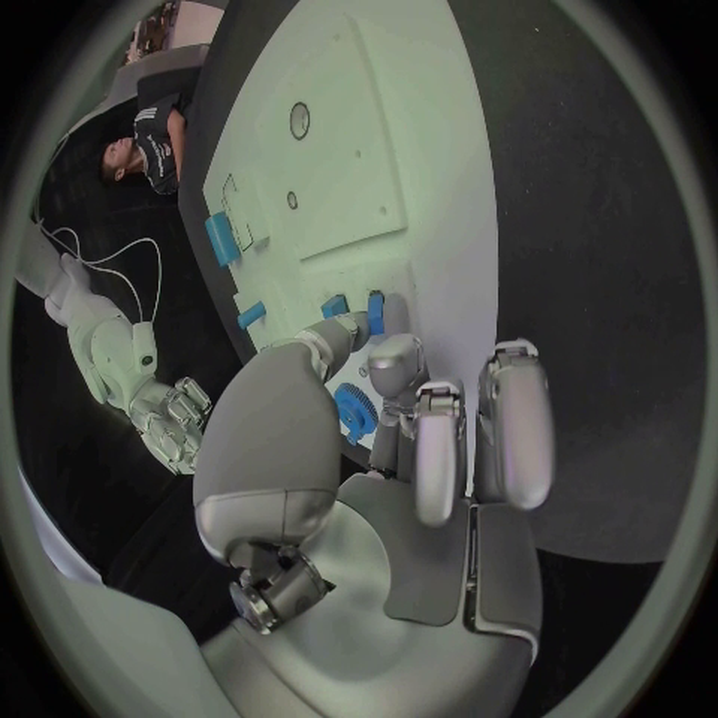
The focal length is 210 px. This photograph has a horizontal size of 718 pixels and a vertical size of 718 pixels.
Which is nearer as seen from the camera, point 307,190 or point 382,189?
point 382,189

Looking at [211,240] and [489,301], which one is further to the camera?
[211,240]

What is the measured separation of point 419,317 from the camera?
140mm

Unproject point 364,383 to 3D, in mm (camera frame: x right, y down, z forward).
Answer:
(0, 21, 221)

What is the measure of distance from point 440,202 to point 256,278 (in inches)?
10.14

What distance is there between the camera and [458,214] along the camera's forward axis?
92 millimetres

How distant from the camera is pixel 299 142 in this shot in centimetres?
11.2

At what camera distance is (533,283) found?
0.280 ft

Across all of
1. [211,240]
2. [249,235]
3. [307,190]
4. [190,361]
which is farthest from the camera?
[190,361]

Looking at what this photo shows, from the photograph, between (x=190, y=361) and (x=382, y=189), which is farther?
(x=190, y=361)

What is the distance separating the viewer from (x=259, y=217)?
18.0cm

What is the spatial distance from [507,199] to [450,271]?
0.047m

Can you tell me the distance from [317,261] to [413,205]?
97 mm

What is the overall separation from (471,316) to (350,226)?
9.2 cm

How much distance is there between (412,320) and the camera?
14.1 cm

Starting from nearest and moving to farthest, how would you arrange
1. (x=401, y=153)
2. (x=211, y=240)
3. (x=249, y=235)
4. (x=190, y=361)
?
(x=401, y=153) < (x=249, y=235) < (x=211, y=240) < (x=190, y=361)

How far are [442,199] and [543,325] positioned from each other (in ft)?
0.272

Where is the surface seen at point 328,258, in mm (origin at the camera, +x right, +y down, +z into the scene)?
(-30, -68, 162)

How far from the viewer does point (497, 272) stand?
0.095 m

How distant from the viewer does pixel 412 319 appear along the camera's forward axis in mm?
140

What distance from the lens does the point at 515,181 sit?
67 mm

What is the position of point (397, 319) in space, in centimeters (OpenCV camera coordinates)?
(2.2, -2.1, 13.4)

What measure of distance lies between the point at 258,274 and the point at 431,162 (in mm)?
246
